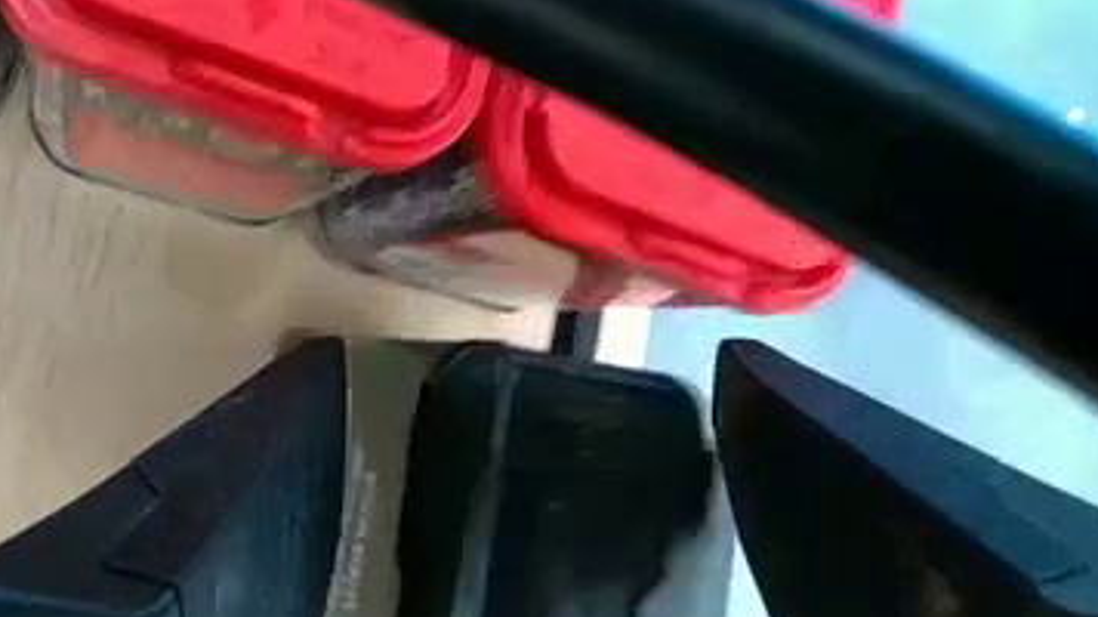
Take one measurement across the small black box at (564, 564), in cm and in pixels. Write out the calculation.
True span ≈ 3.3 cm
Edge pixels: (400, 548), (726, 580)
Apparent span = √((726 - 400)² + (580 - 548)²) = 328 px
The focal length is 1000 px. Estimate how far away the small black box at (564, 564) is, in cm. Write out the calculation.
Distance = focal length · true span / apparent span = 1000 · 3.3 / 328 = 10.1 cm
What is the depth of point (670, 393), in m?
0.102
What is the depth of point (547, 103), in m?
0.099
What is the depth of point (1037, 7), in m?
1.474
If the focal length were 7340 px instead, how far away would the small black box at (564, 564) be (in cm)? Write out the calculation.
Distance = focal length · true span / apparent span = 7340 · 3.3 / 328 = 73.8 cm
